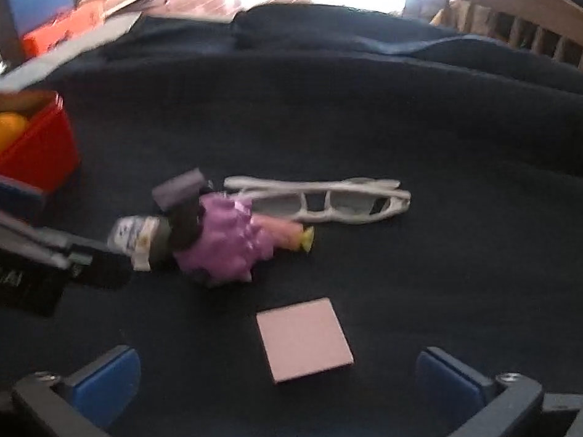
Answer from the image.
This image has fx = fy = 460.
The toy at pixel column 222, row 244 sits twenty-four centimetres from the camera.
To fit around the pink block at pixel column 302, row 338, the fingers should spread four centimetres.
From the lens, the pink block at pixel column 302, row 338 is about twenty-three centimetres away.
